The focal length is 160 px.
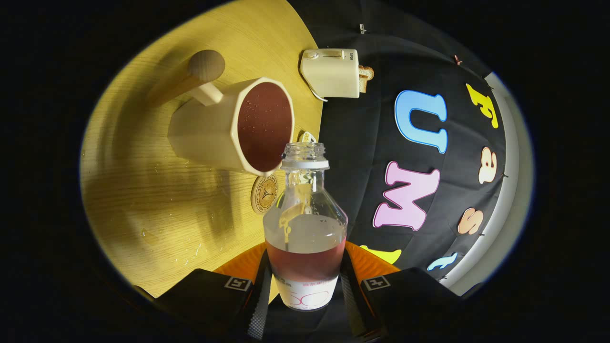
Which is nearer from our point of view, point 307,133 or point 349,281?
point 349,281

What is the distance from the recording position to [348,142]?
24.76 inches

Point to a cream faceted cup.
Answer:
(228, 126)

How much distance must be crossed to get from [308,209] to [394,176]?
2.049 ft

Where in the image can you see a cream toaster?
(332, 72)

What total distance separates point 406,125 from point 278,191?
619mm

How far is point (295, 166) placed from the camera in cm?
9.2

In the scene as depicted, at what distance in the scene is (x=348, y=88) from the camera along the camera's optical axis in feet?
1.25

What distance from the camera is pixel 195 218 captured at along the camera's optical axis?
0.449 feet

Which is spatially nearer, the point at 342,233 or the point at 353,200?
the point at 342,233

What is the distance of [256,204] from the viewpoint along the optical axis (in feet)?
0.77

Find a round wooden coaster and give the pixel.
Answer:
(265, 194)

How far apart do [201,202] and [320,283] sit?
0.506 feet

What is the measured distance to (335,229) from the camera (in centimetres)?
9.1

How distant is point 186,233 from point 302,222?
0.467ft

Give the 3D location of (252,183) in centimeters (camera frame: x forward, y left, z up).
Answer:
(23.1, 8.8, -1.0)

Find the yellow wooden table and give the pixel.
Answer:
[157, 204]

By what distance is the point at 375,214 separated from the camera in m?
0.65

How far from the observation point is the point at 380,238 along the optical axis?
0.66 m

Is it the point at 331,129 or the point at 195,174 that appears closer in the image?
the point at 195,174

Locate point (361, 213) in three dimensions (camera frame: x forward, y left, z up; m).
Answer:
(0.663, -0.236, -0.186)
